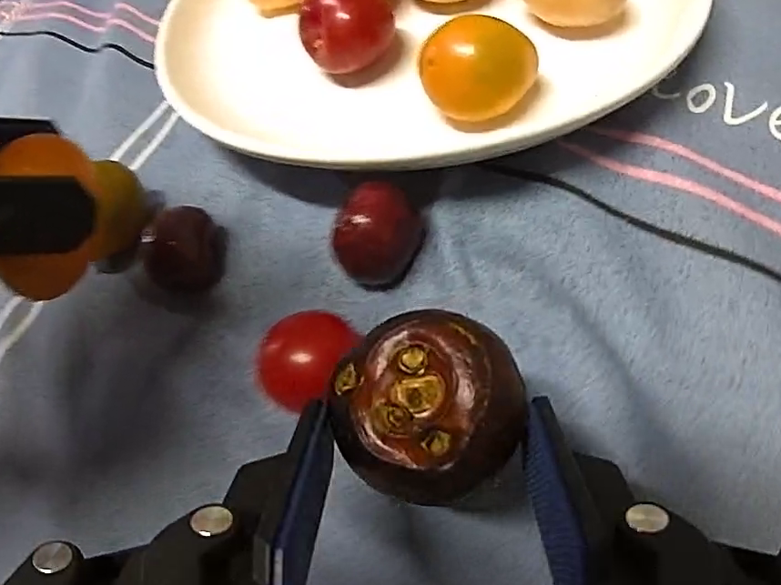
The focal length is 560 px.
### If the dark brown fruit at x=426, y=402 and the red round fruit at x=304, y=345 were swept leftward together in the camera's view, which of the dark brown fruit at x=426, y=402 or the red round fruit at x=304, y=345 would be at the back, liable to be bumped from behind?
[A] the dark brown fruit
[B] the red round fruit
[A] the dark brown fruit

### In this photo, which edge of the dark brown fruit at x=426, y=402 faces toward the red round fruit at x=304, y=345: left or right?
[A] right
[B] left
[B] left

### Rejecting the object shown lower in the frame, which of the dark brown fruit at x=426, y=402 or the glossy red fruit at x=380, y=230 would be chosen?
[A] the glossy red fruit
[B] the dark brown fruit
[A] the glossy red fruit

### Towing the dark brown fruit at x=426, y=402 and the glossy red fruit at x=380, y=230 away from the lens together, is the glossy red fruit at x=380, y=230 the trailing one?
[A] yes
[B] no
[B] no

